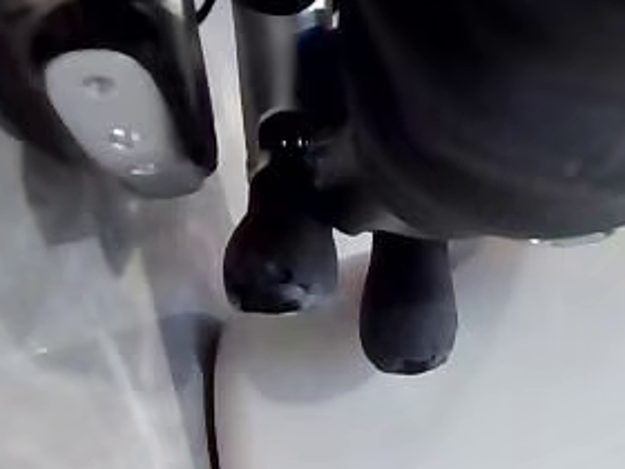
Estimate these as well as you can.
Input: What's the distance to pixel [108, 365] from the camera position? Use cm.
Output: 8.4 centimeters
Input: What's the distance to pixel [291, 94] from the camera position? Use cm.
Output: 12.4 centimeters
Input: What's the distance to pixel [152, 18] from the camera position? Use cm.
Output: 8.2 centimeters
Input: What's the distance to pixel [585, 65] from the camera position? Use cm.
Output: 4.5 centimeters
